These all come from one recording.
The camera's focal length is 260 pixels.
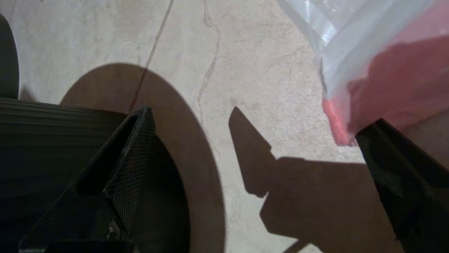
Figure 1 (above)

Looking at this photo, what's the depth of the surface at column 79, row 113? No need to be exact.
Estimated at 7 in.

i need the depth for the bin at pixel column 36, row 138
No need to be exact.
That's 6 in.

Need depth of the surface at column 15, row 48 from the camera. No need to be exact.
The surface at column 15, row 48 sits about 15 in away.

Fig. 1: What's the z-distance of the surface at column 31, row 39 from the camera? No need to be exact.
Looks like 14 in.

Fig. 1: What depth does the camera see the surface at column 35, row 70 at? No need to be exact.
13 in.

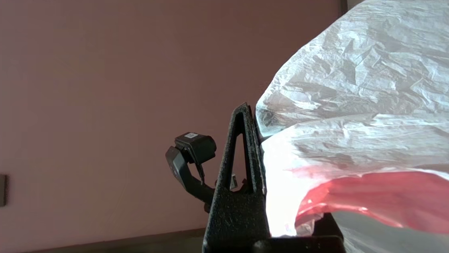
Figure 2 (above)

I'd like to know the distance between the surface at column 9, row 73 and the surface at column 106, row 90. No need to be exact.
Just about 11 in.

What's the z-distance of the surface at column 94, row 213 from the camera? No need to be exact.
The depth is 35 in.

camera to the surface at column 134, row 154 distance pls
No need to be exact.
Its depth is about 36 in.

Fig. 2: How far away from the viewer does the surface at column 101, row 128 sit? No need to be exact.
Approximately 35 in.

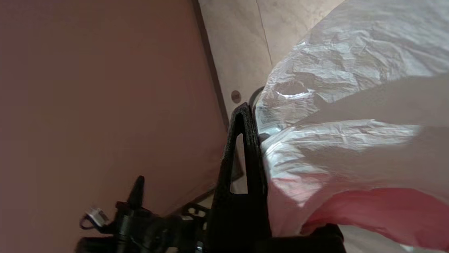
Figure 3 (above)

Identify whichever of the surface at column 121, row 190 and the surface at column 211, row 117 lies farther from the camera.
The surface at column 211, row 117 is further away.

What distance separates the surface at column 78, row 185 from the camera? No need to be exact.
It's roughly 32 in from the lens.

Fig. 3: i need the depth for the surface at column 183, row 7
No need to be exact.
It's about 44 in away.

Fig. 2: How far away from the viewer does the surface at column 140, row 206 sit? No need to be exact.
It's about 36 in away.

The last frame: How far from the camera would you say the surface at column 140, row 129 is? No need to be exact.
That's 37 in.

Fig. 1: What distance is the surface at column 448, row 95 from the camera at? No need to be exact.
Looks like 4 in.

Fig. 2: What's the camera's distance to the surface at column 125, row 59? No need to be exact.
I'd say 36 in.

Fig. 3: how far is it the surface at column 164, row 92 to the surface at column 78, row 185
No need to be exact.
I'd say 17 in.

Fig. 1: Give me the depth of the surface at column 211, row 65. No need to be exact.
Around 8 in.

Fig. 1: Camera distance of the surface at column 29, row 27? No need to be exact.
Close to 14 in.

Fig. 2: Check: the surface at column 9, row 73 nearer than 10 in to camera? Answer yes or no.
no

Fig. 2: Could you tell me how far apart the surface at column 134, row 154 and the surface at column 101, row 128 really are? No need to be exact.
Around 6 in.

